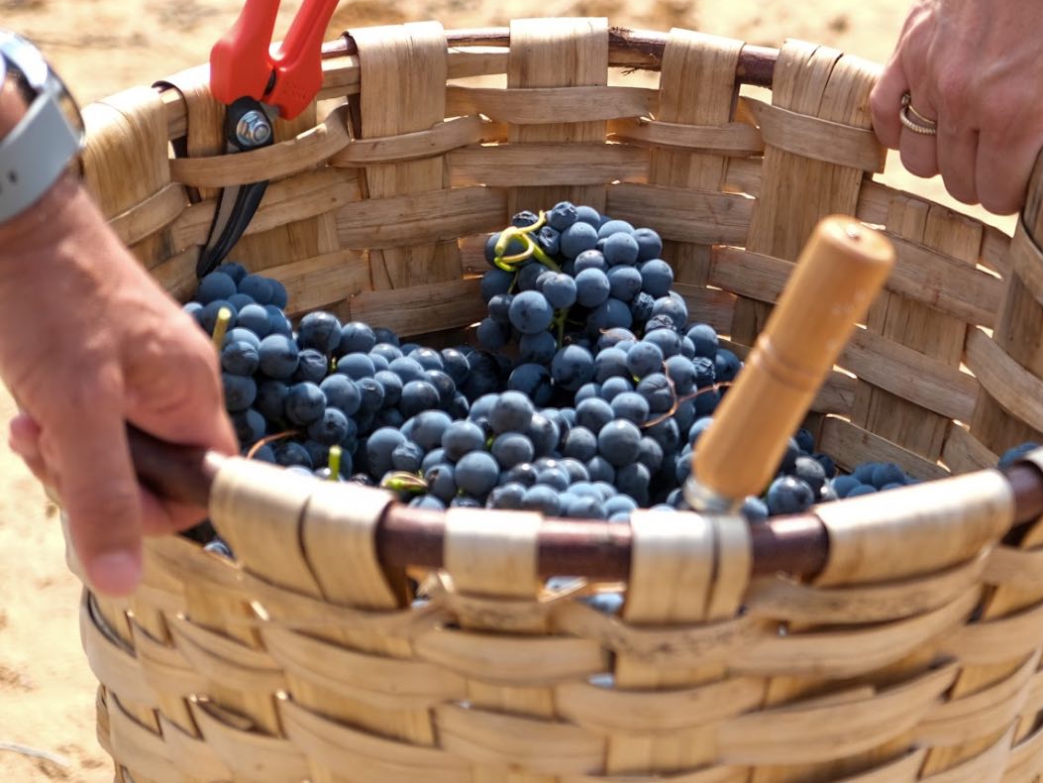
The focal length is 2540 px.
Point (813, 326) — depth, in centimetres? No need to be exact. -> 83
Which sits closer to the camera, the red handled pruning shears or the woven basket rim, in this frame? -> woven basket rim
Along the viewing direction, how far away is the wooden handle grip at (790, 357), in centimetres? No need to be exact. -> 84
distance camera point (338, 609)
(in centimetres) No need to be exact. -> 84
